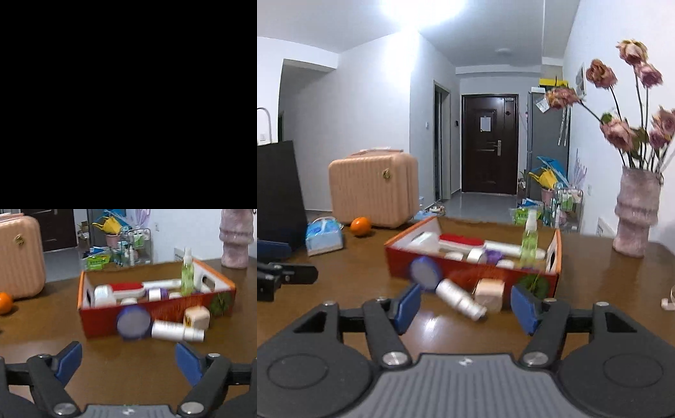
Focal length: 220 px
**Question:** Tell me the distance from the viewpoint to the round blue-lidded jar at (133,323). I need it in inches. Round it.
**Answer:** 16

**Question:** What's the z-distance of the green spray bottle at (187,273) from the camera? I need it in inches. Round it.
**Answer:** 20

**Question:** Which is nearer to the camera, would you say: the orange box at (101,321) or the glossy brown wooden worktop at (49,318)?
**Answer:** orange box

